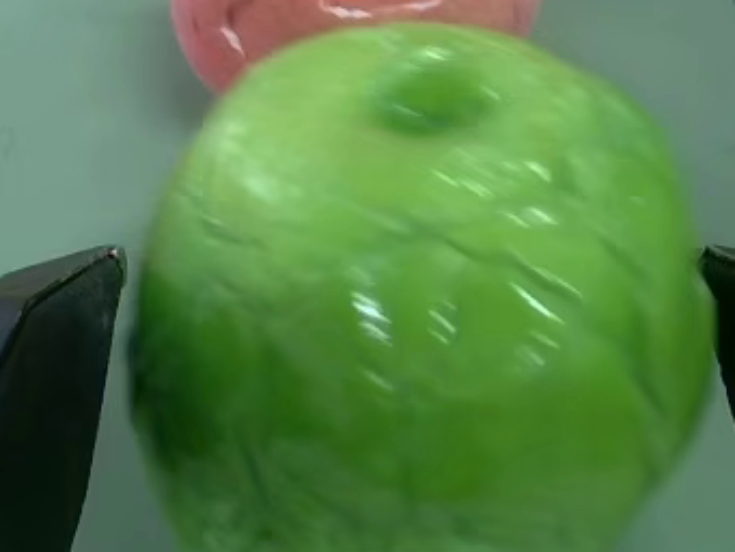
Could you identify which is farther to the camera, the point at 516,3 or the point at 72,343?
the point at 516,3

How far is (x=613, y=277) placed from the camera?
0.257 ft

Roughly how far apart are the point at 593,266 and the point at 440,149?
1.8 cm

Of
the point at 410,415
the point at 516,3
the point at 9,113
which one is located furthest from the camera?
the point at 9,113

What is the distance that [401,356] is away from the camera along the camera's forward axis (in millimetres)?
72

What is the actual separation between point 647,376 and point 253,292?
37 mm

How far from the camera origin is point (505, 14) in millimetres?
143

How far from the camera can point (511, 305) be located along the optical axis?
0.073 m

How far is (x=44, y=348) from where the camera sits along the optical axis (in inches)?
3.09

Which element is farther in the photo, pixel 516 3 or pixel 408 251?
pixel 516 3

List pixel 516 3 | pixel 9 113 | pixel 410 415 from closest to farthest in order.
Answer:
pixel 410 415, pixel 516 3, pixel 9 113

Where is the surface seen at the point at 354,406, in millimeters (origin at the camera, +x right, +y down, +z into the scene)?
(-1, 11, 74)

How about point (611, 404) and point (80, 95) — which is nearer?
point (611, 404)

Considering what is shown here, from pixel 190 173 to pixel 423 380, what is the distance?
0.035m

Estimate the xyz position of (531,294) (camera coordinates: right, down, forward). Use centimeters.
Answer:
(1.4, 0.2, 7.4)

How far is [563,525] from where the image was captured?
0.080 meters

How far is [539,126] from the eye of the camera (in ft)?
0.278

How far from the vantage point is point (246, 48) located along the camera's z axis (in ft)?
0.458

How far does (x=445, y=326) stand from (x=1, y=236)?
117mm

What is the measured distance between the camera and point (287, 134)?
8.6 centimetres

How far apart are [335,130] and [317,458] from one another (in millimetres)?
32

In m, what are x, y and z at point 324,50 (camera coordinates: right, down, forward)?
(-0.005, -0.026, 0.097)
